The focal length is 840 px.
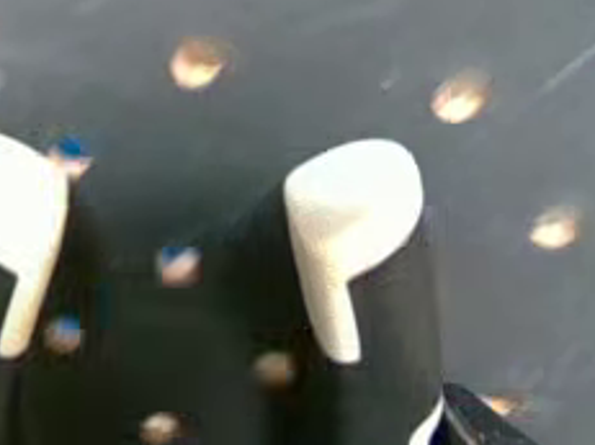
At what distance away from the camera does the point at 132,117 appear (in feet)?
0.275

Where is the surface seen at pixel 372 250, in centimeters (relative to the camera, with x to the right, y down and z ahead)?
(0.7, 0.2, 8.2)

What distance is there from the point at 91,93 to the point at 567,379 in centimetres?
6.2

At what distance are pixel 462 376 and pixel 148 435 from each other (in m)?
0.039

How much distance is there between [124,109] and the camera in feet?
0.274

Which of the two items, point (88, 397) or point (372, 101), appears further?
point (88, 397)

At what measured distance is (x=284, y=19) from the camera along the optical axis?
0.257ft

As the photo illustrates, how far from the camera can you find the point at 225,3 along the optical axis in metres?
0.078

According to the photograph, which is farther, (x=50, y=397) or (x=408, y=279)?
(x=50, y=397)

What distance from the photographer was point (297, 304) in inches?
3.80

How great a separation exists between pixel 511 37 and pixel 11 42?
0.048 meters

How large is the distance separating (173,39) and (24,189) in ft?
0.067

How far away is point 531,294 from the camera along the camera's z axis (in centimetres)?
9.5

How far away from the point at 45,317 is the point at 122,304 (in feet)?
0.033

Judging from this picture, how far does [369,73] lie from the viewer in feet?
0.267

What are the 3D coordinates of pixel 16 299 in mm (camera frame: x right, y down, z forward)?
(-27, 7, 77)

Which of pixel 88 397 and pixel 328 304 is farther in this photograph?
pixel 88 397

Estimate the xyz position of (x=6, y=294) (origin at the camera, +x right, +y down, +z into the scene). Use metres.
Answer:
(-0.027, 0.007, 0.077)

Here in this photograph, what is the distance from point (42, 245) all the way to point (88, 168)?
0.012 metres

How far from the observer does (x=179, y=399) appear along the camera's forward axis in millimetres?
105

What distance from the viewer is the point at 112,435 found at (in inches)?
4.28
